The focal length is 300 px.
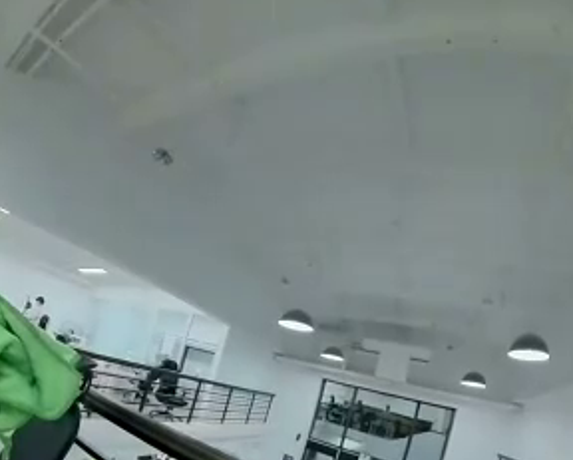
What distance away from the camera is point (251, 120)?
3254 mm

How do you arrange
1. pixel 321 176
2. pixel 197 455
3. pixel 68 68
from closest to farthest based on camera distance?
pixel 197 455, pixel 68 68, pixel 321 176

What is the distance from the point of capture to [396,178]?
143.86 inches

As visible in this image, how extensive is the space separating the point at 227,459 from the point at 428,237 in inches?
168.83

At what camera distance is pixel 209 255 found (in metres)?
4.93

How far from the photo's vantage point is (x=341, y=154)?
3.51m

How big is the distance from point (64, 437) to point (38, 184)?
320.7cm

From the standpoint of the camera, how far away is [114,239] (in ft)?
11.64

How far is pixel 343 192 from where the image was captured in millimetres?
4021

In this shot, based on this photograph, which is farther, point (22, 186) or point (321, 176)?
point (321, 176)

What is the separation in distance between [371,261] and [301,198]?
5.482 ft

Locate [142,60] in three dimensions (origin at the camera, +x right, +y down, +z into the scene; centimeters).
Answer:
(-118.7, -166.9, 262.2)

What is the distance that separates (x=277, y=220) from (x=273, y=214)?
0.14 meters

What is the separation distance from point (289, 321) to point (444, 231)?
242.0cm

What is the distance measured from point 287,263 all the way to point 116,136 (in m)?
3.42

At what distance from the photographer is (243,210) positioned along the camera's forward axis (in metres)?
4.62

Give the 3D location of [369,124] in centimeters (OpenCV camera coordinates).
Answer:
(80.3, -100.6, 312.1)

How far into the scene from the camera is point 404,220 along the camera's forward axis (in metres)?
4.21

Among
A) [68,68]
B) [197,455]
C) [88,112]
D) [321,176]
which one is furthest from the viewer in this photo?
[321,176]

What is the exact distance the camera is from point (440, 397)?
626.4cm

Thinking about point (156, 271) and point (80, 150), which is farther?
point (156, 271)

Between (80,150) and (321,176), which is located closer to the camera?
(80,150)

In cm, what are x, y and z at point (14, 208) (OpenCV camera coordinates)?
(-282.5, -46.4, 248.2)
